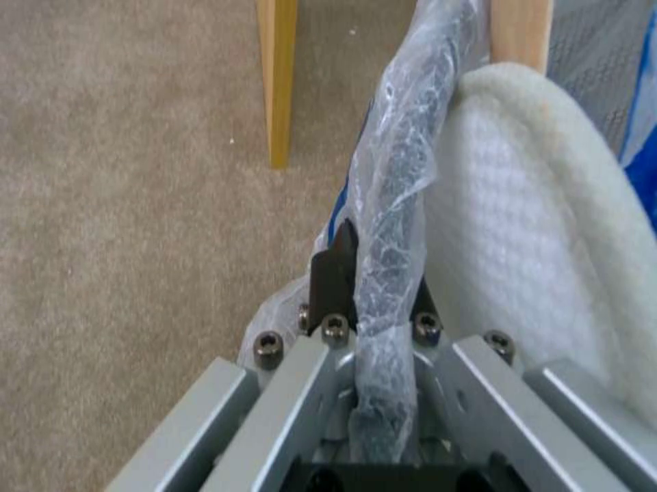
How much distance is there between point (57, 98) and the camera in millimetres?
499

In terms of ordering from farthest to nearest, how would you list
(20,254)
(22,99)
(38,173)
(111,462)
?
(22,99)
(38,173)
(20,254)
(111,462)

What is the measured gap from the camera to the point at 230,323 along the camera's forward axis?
1.277ft

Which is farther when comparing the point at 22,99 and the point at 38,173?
the point at 22,99

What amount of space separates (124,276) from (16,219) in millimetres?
152

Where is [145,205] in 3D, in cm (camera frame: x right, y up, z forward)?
(-24.1, 4.3, 44.0)

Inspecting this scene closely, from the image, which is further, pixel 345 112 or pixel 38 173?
pixel 345 112

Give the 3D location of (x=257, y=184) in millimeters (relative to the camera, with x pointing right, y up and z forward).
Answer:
(-102, 69, 482)

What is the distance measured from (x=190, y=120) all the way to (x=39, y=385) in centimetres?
32.1

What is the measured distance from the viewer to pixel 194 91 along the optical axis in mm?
545

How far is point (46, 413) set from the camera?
32.4 centimetres

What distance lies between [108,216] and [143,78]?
0.21 metres

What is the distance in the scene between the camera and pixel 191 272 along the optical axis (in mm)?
409

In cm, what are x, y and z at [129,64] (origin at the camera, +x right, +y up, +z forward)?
(-33.1, 22.9, 55.2)

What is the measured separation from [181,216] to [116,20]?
0.38 m

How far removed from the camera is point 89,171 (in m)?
0.45

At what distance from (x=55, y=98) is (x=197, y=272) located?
0.33 metres

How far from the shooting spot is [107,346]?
359 mm

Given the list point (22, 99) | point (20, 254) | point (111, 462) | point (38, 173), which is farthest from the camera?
point (22, 99)

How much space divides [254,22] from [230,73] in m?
0.13

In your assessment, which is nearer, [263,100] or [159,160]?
[159,160]

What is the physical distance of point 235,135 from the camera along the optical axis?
51.7 centimetres

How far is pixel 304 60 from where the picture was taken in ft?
2.06
